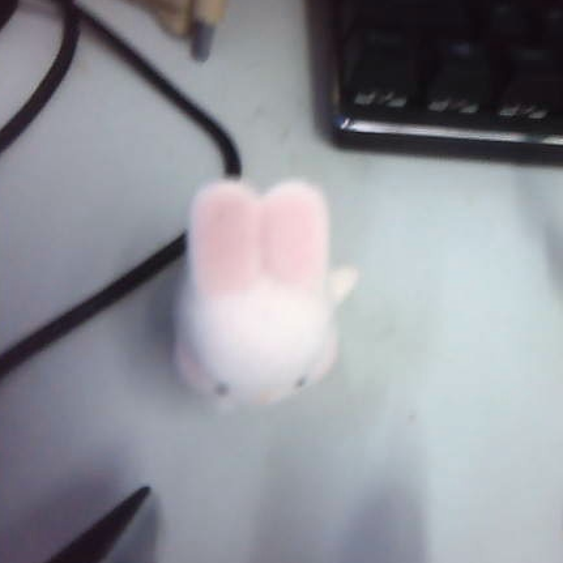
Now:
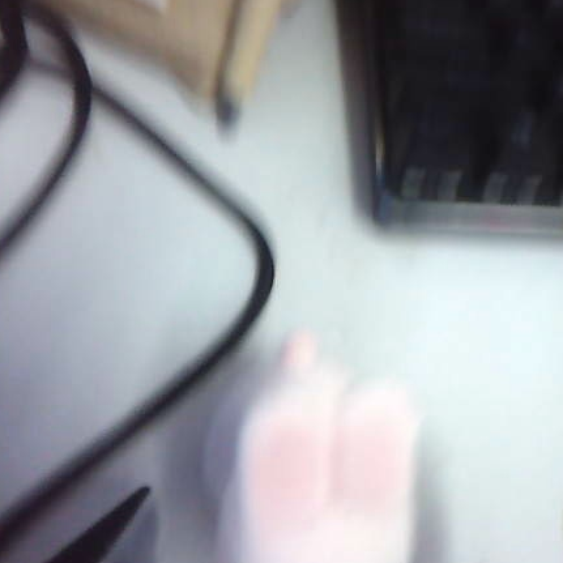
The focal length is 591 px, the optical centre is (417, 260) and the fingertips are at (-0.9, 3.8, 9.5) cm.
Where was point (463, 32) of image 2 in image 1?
out of view
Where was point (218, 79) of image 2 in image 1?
[190, 14]
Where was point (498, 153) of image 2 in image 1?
[440, 68]
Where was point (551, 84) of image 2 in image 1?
[489, 13]
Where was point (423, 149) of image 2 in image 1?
[372, 62]
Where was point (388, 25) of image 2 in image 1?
out of view
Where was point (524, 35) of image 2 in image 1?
out of view
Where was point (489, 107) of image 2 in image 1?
[432, 29]
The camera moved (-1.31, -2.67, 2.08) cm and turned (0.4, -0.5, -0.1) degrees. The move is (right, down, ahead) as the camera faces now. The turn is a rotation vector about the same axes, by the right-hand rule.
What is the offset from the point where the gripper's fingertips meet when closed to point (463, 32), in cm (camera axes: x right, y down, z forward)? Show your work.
In image 1: out of view, so can't triangulate
Estimated depth ≈ 16.6 cm
Right of the camera = (x - centre x) · depth / focal length = (463 - 417) · 16.6 / 591 = 1.3 cm
Down from the camera = (y - centre y) · depth / focal length = (32 - 260) · 16.6 / 591 = -6.4 cm
Offset = (right, down, depth) - fingertips = (1.3, -6.4, 16.6) - (-0.9, 3.8, 9.5) = (2.2, -10.2, 7.1) cm
Between the fingers? no
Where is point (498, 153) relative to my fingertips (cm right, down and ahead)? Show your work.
In image 1: (440, 68)
Lens distortion: small
With the camera's turn undone = (440, 68) rotated by (-0.4, 0.5, 0.1) degrees = (445, 73)
Parallax in y = 73 - 153 = -80 px
Pixels from centre = 73 - 260 = -187 px
Depth = (focal length · move down - pixels from centre · move ahead) / parallax = (591 · (-2.67) - (-187) · 2.08) / (-80) = (-1577.97 - (-388.96)) / (-80) = -1189.01 / (-80) = 14.9 cm
Right of the camera = (x - centre x) · depth / focal length = (498 - 417) · 14.9 / 591 = 2.0 cm
Down from the camera = (y - centre y) · depth / focal length = (153 - 260) · 14.9 / 591 = -2.7 cm
Offset = (right, down, depth) - fingertips = (2.0, -2.7, 14.9) - (-0.9, 3.8, 9.5) = (2.9, -6.5, 5.4) cm
Between the fingers? no
